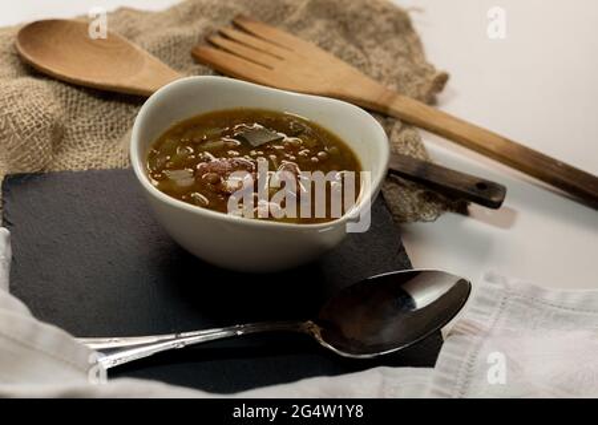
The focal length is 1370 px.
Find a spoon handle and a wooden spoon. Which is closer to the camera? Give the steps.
Spoon handle: at (176, 340), depth ≈ 64.3 cm
Wooden spoon: at (152, 76), depth ≈ 83.4 cm
Comparison: 64.3 < 83.4
Closer: spoon handle
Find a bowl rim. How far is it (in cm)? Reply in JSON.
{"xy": [241, 219], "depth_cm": 63.6}
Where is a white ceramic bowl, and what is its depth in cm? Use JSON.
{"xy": [247, 231], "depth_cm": 64.2}
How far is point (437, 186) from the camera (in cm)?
76.6
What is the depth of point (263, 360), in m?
0.651
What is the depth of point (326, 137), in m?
0.726
